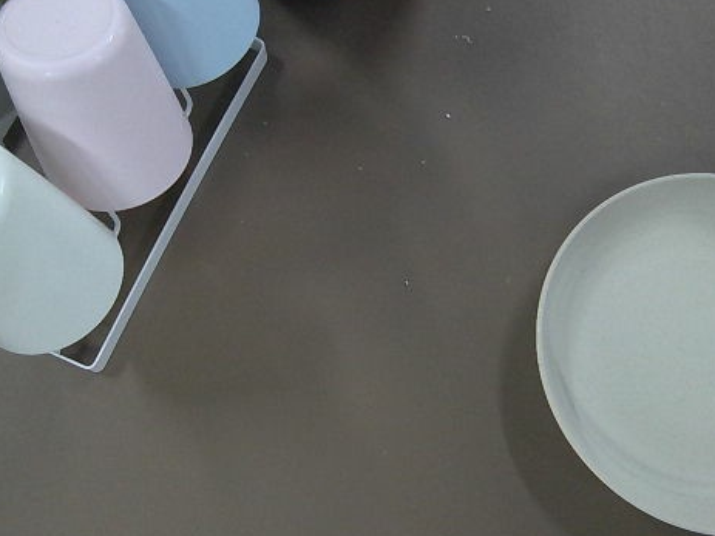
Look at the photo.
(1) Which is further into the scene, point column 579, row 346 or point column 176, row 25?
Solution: point column 579, row 346
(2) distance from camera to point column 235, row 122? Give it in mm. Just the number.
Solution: 452
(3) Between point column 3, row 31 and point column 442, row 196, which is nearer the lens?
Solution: point column 3, row 31
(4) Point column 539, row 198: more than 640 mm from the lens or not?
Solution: no
